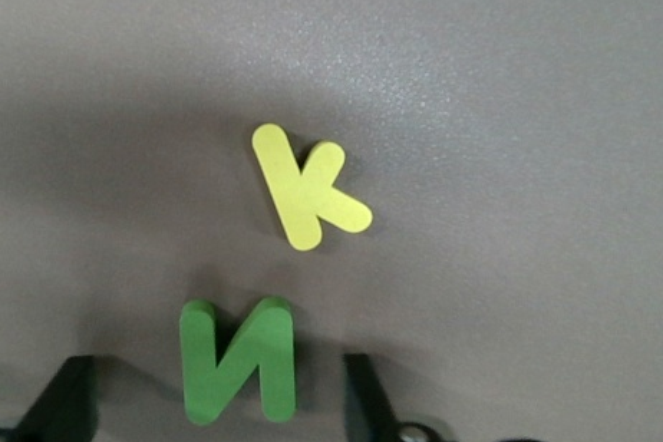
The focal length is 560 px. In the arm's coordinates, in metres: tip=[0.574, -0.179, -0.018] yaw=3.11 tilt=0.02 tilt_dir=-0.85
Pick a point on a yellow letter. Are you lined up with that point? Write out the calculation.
Yellow letter: pixel (307, 187)
Going straight down, the gripper lands at: (219, 373)
Offset right in the picture ≈ 0.024 m
Offset up in the picture ≈ 0.058 m
Picture right, in the arm's axes = (cos(yaw), sin(yaw)) = (cos(3.11), sin(3.11)) = (-1.000, 0.032)
Picture up, in the arm's axes = (-sin(yaw), cos(yaw)) = (-0.032, -1.000)
Move = offset right × picture right + offset up × picture up = 0.024 × (-1.000, 0.032) + 0.058 × (-0.032, -1.000) = (-0.026, -0.057) m
Target = tip + move = (0.574, -0.179) + (-0.026, -0.057) = (0.548, -0.236) m
Distance to move = √((-0.026)² + (-0.057)²) = 0.063 m
Lined up (within 0.02 m)? 0.063 ≥ 0.02, so no
